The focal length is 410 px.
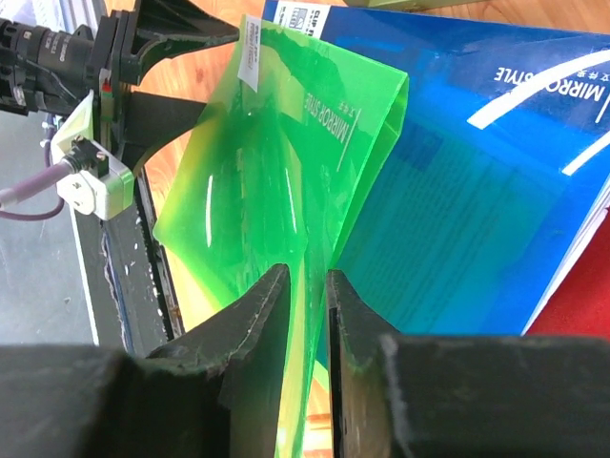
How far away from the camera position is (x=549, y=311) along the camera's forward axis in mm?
232

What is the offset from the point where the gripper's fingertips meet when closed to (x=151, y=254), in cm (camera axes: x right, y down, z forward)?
(-17.4, 1.1, 32.1)

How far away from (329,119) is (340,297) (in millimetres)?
94

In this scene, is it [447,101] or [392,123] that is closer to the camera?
[392,123]

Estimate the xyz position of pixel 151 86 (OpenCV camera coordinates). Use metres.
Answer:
(-0.178, -0.166, 0.480)

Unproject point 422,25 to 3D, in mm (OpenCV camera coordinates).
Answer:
(74, -128, 253)

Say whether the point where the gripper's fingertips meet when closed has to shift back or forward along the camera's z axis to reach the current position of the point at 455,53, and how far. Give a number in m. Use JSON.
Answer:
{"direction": "forward", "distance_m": 0.087}

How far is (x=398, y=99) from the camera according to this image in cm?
14.5

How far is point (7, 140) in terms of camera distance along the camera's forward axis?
679 millimetres

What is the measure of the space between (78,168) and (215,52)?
0.744 ft

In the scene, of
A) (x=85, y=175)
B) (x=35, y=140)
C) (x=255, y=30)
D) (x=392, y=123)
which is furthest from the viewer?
(x=35, y=140)

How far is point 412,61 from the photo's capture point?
25.5 centimetres

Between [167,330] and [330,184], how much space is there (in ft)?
1.140

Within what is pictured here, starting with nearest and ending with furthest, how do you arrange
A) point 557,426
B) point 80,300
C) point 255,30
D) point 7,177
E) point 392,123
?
1. point 557,426
2. point 392,123
3. point 255,30
4. point 80,300
5. point 7,177

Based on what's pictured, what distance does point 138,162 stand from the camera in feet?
1.178

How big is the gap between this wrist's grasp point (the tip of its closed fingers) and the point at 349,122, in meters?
0.063

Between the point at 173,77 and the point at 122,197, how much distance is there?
9.07 inches

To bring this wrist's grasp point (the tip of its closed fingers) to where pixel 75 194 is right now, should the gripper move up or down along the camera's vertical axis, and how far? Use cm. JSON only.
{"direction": "up", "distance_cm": 4.0}

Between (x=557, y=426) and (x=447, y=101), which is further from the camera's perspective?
(x=447, y=101)

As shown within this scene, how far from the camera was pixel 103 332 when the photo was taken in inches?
19.83

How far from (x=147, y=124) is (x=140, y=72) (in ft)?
0.333

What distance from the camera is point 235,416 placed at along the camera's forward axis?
7.1 centimetres

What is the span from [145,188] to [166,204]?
81 mm

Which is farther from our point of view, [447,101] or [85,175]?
[85,175]

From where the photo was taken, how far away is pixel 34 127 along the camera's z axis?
2.065 feet

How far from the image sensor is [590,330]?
22.2 cm

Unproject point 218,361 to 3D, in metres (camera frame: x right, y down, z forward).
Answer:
(-0.014, 0.021, 0.067)
